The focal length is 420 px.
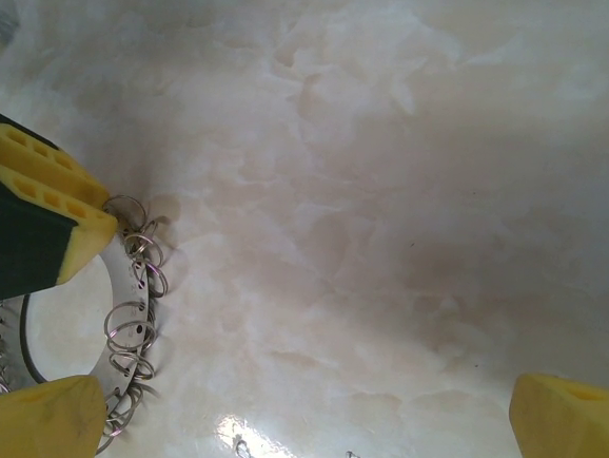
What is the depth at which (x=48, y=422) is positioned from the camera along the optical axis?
0.245ft

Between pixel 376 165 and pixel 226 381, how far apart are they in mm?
118

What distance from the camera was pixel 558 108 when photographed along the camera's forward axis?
14.8cm

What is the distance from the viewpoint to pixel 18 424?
0.224 ft

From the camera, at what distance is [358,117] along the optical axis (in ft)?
0.60

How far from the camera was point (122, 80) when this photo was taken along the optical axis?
0.27 meters

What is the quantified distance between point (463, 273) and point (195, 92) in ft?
0.56

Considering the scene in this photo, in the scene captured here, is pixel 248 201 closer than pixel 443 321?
No

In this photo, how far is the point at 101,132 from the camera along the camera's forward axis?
265 millimetres

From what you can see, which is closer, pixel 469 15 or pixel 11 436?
pixel 11 436

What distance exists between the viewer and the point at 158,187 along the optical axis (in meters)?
0.23

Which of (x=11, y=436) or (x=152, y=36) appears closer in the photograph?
(x=11, y=436)

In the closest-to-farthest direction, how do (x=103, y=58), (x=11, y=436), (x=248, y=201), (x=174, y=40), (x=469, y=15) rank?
(x=11, y=436), (x=469, y=15), (x=248, y=201), (x=174, y=40), (x=103, y=58)

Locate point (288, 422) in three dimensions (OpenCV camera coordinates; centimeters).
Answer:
(-0.7, 8.0, 17.0)

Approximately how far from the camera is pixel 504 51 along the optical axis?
16.1 cm

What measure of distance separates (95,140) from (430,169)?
21.3 centimetres

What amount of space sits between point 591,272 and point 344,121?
4.40 inches

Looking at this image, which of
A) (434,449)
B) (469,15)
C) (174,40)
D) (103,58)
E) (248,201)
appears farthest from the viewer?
(103,58)

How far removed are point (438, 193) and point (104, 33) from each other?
256 mm

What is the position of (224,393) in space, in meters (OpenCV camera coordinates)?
(-0.036, 0.075, 0.186)

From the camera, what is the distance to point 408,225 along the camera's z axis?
164 mm

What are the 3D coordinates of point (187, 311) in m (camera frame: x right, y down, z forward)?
(-0.058, 0.041, 0.205)

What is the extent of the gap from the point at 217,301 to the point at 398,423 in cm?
9.8
